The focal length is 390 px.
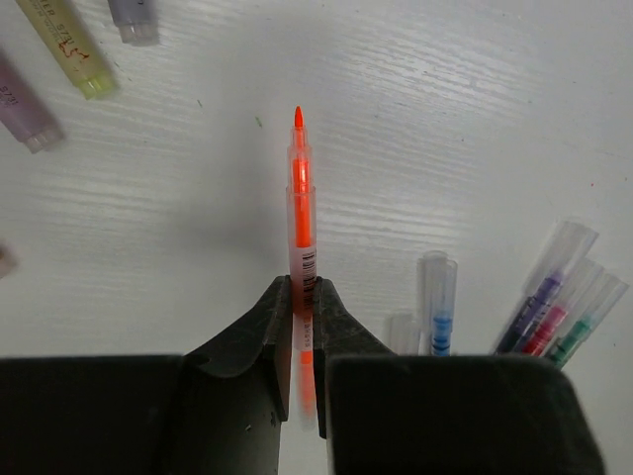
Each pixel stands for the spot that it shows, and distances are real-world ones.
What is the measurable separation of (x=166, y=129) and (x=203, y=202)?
3.0 centimetres

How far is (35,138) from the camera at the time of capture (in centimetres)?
12.9

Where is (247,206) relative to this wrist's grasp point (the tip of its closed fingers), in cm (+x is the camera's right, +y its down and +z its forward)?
(-2.3, -3.1, 0.9)

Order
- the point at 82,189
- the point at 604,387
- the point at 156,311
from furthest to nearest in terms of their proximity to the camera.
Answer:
the point at 604,387 → the point at 156,311 → the point at 82,189

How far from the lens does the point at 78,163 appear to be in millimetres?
140

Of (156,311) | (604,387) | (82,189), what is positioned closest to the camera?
(82,189)

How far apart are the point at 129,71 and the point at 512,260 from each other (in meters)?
0.188

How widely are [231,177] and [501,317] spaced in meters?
0.160

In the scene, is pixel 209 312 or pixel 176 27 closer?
pixel 176 27

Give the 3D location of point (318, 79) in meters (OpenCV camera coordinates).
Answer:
(0.000, -0.060, 0.143)

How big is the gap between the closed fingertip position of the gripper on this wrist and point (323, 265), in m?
0.029

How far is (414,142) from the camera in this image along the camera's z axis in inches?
6.29

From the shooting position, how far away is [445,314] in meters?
0.200

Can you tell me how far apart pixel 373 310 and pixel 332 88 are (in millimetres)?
105

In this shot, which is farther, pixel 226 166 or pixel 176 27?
pixel 226 166

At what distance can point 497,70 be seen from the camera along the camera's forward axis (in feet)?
0.504

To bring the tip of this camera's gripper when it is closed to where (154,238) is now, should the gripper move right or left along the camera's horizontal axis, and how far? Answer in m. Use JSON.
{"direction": "left", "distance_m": 0.061}

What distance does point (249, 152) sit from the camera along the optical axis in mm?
149

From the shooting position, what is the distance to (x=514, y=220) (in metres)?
0.185

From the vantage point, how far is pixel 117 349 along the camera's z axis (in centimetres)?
17.5

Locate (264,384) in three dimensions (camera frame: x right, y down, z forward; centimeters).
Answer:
(-1.0, 2.5, 6.9)

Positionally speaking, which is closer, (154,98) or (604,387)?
(154,98)

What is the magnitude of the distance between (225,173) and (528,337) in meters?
0.185

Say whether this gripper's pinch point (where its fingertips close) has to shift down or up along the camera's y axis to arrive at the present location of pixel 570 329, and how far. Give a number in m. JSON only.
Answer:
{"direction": "down", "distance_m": 0.034}

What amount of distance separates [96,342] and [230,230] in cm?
8.1

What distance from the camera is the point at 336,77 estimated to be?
0.144 m

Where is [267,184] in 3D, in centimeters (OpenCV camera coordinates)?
(-2.1, -2.4, 15.6)
